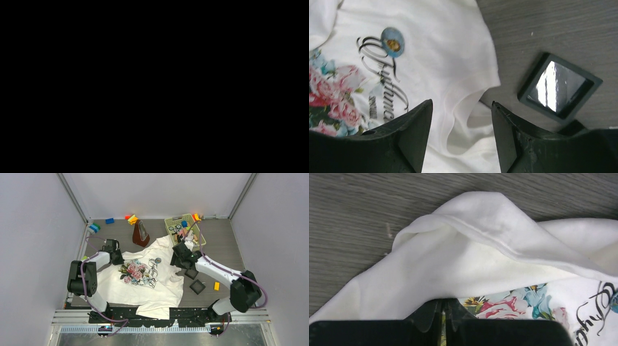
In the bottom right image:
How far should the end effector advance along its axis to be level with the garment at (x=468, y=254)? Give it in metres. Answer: 0.012 metres
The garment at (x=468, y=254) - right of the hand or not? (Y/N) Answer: Y
